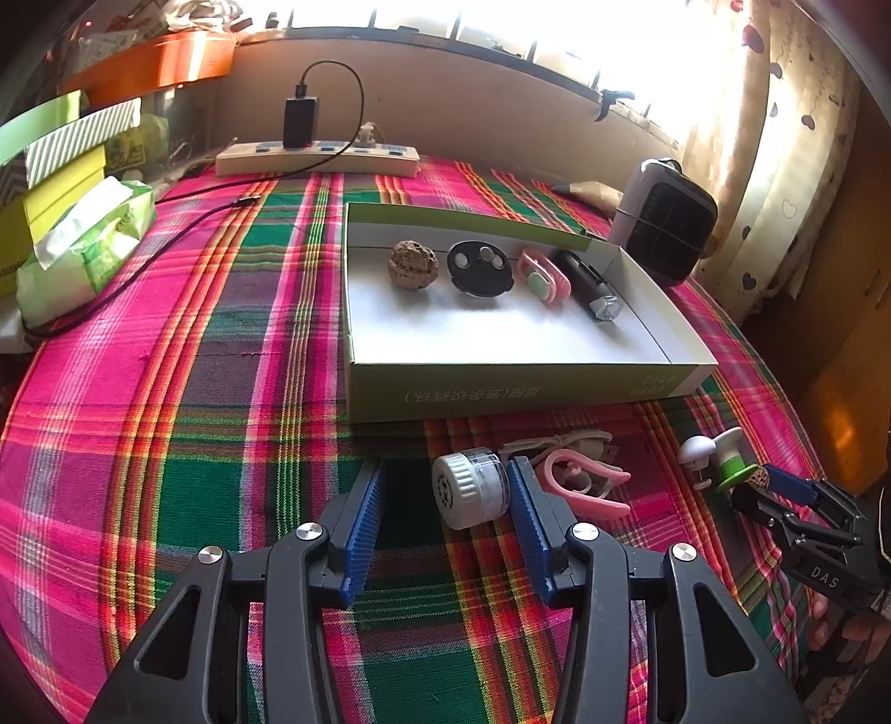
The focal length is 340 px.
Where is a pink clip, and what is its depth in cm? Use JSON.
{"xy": [533, 262], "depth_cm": 23.3}
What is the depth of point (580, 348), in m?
0.21
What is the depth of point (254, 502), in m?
0.11
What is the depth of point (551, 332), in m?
0.21
